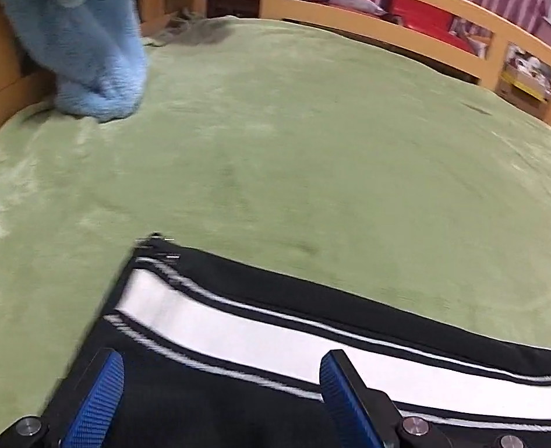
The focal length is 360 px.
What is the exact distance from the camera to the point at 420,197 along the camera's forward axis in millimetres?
390

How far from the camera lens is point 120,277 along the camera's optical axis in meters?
0.20

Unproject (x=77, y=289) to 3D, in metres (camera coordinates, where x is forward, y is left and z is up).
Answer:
(0.216, 0.135, -0.044)

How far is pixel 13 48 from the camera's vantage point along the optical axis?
32.7 cm

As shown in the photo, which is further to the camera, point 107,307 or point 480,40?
point 480,40

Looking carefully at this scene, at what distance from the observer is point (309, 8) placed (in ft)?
2.81

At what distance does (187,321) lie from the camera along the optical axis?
19.1 cm

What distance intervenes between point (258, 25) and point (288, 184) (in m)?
0.68

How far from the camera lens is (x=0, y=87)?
32.8cm

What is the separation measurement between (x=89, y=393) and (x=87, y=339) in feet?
0.39

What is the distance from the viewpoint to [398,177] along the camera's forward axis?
1.353 ft

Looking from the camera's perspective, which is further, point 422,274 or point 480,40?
point 480,40

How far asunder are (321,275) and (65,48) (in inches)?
15.50

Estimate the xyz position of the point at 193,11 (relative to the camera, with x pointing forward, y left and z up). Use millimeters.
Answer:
(862, 205, 606)

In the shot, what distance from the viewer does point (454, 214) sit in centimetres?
38.0

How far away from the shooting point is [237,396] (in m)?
0.17

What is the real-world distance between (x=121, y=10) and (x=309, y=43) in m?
0.51

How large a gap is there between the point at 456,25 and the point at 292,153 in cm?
204.0

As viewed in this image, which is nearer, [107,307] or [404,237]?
[107,307]

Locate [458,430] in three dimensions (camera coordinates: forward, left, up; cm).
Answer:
(17.6, -12.1, -12.2)

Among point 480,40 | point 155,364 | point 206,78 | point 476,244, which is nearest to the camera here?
point 155,364

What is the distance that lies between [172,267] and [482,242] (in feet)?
1.08

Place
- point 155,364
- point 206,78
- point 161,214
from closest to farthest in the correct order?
1. point 155,364
2. point 161,214
3. point 206,78
